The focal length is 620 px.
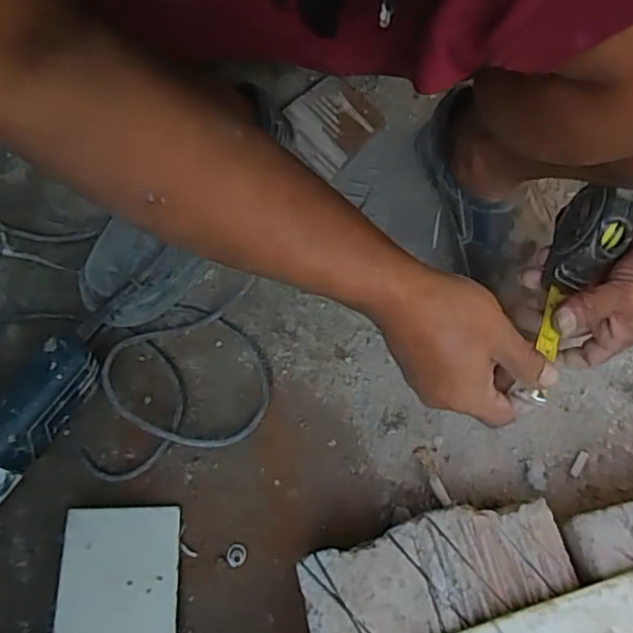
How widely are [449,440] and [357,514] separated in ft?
0.34

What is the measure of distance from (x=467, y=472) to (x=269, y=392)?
0.20 m

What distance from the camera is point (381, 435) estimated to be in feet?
1.83

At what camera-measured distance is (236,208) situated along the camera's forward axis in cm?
32.6

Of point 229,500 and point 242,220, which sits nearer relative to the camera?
point 242,220

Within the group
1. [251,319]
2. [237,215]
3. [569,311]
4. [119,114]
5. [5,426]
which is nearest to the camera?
[119,114]

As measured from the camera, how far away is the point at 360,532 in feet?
1.73

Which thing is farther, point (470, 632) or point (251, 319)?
point (251, 319)

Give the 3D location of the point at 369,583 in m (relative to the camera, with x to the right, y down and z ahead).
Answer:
(0.040, 0.194, 0.444)

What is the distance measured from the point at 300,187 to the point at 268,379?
283mm

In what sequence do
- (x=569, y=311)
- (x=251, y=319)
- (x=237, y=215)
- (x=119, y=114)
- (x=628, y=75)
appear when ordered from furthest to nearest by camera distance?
(x=251, y=319), (x=569, y=311), (x=237, y=215), (x=119, y=114), (x=628, y=75)

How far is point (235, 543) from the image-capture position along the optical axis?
537 mm

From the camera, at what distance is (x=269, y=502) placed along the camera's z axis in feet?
1.80

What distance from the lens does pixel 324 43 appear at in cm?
43.7

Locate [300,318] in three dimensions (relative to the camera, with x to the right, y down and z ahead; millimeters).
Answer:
(-13, 2, 609)

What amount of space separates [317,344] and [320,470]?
12.0cm

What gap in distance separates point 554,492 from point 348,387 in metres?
0.20

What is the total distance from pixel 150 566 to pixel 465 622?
0.845ft

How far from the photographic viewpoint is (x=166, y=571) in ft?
1.70

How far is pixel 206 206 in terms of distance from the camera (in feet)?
1.05

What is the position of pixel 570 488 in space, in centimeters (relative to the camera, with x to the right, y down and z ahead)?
(22.5, 15.2, 52.8)

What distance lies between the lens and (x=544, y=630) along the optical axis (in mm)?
409
